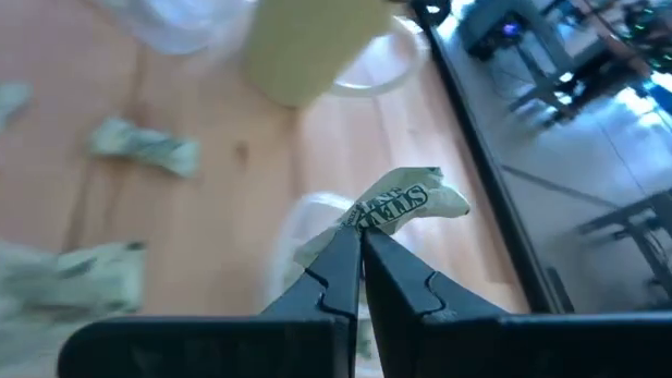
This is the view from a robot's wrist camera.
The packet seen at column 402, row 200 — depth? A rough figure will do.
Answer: 11 centimetres
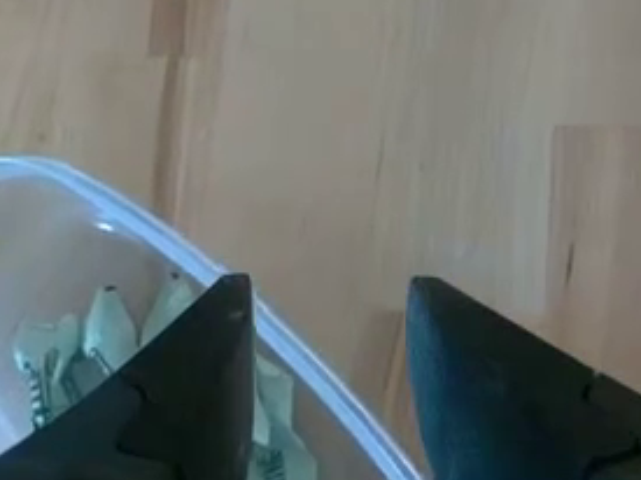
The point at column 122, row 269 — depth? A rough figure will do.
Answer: 20 centimetres
